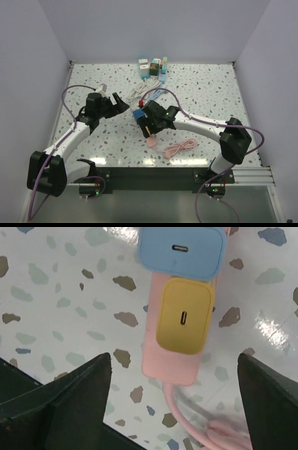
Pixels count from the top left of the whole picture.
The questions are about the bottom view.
Query: Estimate depth: the pink power strip near column 174, row 365. (Unit: metres) Roughly is fine. Format: JSON
Result: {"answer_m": 0.21}
Query: Does the ray from the fingers go within 0.02m of the light-blue charger near column 181, row 248? Format: JSON
Result: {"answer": false}
Query: How far does the hand need to go straight ahead to be even with the yellow charger near column 186, row 316, in metres? Roughly is fine. Format: JSON
Result: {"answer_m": 0.02}
